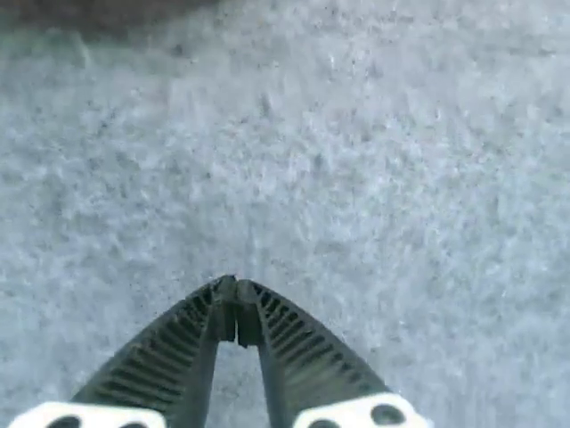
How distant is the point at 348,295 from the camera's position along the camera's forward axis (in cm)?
13.5

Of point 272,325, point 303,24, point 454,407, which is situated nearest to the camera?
point 272,325

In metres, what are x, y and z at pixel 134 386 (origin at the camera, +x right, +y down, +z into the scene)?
(-0.029, 0.036, 0.082)

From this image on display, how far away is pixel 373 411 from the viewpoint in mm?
74

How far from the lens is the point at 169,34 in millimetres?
150

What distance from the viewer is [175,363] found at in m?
0.09

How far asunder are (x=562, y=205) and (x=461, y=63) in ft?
0.20

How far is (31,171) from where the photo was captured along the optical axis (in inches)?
5.60

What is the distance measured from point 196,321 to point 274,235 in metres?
0.04

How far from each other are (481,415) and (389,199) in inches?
2.90

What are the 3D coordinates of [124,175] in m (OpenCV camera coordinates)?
(-0.054, -0.011, 0.141)

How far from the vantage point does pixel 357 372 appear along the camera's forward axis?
8.6cm

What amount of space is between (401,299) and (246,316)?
0.06m

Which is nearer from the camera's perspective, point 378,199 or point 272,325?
point 272,325

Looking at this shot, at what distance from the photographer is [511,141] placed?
14.3 centimetres

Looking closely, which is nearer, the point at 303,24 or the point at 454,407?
the point at 454,407

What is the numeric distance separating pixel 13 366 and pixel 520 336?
6.47 inches

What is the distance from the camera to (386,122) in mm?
144

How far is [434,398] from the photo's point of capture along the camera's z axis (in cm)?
12.9

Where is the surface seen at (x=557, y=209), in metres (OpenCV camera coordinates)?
(0.095, 0.001, 0.139)

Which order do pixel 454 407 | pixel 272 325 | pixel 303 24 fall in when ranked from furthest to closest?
pixel 303 24, pixel 454 407, pixel 272 325

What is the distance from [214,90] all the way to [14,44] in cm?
7.8
